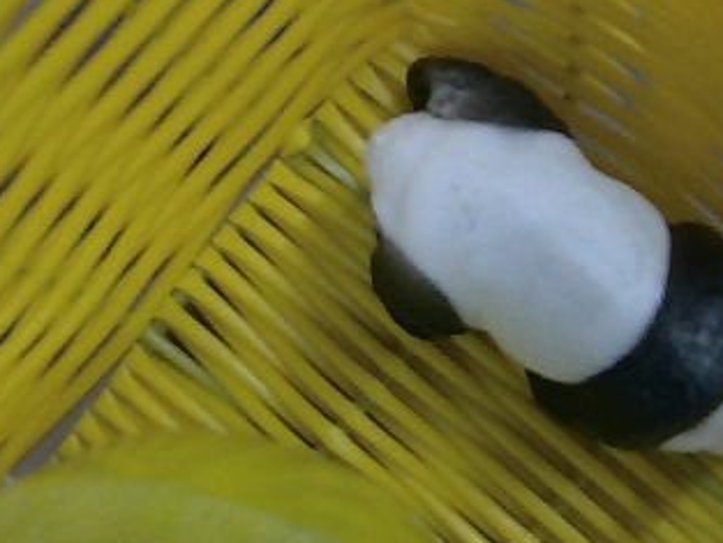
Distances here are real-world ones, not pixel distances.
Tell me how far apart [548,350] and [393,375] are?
4.4cm

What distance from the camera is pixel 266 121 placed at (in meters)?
0.18

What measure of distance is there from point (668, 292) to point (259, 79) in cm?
7.3

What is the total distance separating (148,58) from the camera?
6.13 inches

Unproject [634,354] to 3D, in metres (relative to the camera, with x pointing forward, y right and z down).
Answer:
(0.139, 0.036, 0.011)

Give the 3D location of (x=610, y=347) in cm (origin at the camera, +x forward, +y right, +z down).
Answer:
(14.0, 3.3, 1.0)

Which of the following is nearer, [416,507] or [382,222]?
[382,222]

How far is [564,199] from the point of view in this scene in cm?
14.1

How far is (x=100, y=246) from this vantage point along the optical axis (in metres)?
0.17

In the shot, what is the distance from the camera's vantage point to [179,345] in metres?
0.19

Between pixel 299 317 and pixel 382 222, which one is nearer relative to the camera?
pixel 382 222

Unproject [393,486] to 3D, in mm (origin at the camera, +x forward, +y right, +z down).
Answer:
(182, 6, 37)

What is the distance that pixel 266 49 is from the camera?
0.17 meters

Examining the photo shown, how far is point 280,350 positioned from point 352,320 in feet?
0.04

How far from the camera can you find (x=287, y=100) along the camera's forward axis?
0.18 m

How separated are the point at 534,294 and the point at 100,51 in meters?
0.07

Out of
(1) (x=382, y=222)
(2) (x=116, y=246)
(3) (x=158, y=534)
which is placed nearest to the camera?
(3) (x=158, y=534)

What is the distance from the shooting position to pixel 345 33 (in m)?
0.18

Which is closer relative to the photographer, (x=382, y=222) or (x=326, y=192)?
(x=382, y=222)

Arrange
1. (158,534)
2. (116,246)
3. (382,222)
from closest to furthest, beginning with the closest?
(158,534)
(382,222)
(116,246)

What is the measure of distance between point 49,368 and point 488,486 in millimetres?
77

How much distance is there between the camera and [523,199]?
0.463ft
